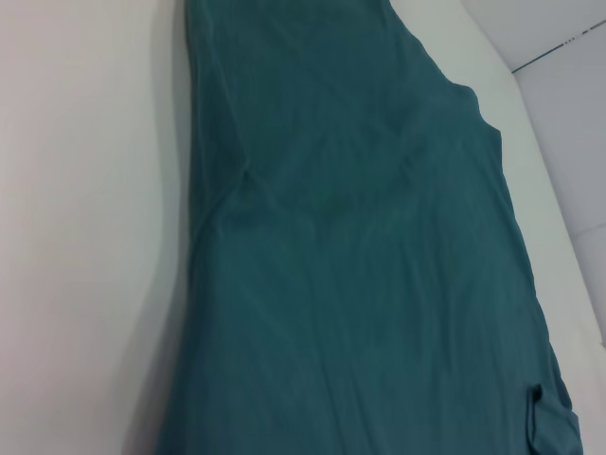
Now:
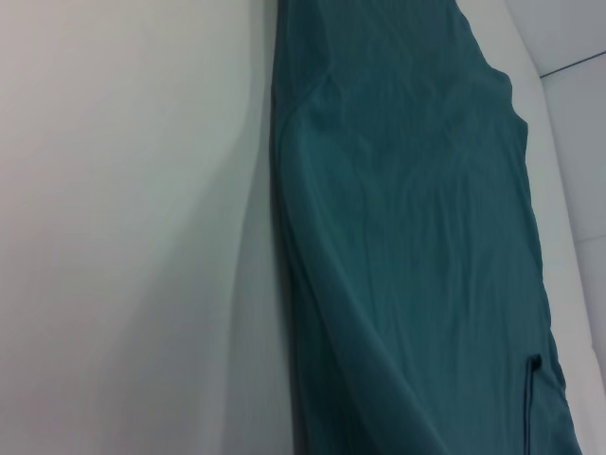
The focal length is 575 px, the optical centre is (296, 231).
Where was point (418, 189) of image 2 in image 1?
[376, 246]
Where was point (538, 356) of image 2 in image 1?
[538, 386]
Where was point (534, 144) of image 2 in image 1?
[513, 146]
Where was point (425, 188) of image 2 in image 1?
[385, 242]
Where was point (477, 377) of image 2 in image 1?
[467, 433]
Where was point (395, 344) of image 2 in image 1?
[361, 435]
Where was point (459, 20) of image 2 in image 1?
[411, 43]
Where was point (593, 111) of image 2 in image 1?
[571, 99]
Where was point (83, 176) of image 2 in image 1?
out of view
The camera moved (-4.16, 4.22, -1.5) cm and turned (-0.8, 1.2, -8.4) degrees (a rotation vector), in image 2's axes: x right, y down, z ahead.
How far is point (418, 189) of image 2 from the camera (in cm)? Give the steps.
In image 1: (376, 246)
Lens distortion: small
Corrected for the turn = (376, 246) rotated by (0.8, -1.2, 8.4) degrees = (361, 249)
Shift in y = 249 - 189 = 60 px
Pixels from centre = 249 - 231 = 18 px
Depth = (focal length * move down - pixels from centre * move ahead) / shift = (575 * 4.22 - 18 * (-1.5)) / 60 = (2426.5 - (-27)) / 60 = 2453.5 / 60 = 40.9 cm
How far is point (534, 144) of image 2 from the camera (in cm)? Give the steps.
In image 1: (513, 146)
Lens distortion: small
Corrected for the turn = (513, 146) rotated by (0.8, -1.2, 8.4) degrees = (510, 170)
Shift in y = 170 - 144 = 26 px
Pixels from centre = 170 - 231 = -61 px
Depth = (focal length * move down - pixels from centre * move ahead) / shift = (575 * 4.22 - (-61) * (-1.5)) / 26 = (2426.5 - 91.5) / 26 = 2335 / 26 = 89.8 cm
